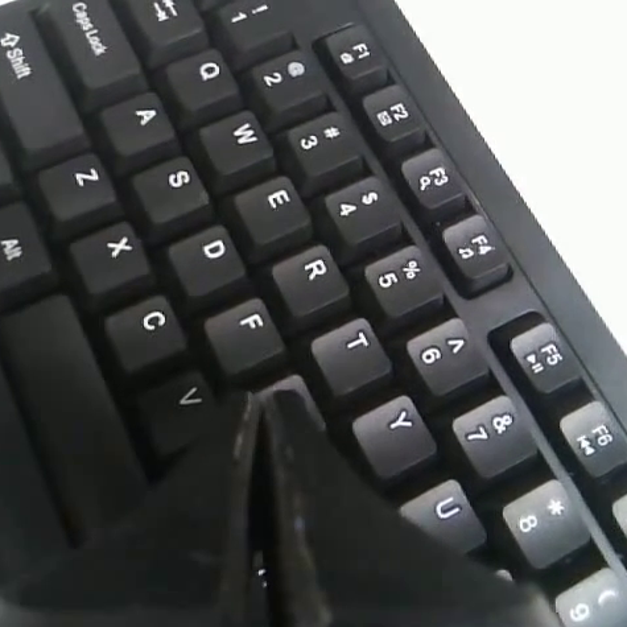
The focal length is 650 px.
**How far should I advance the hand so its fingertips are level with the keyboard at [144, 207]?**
1.8 inches.

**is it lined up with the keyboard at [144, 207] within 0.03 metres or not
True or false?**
False.

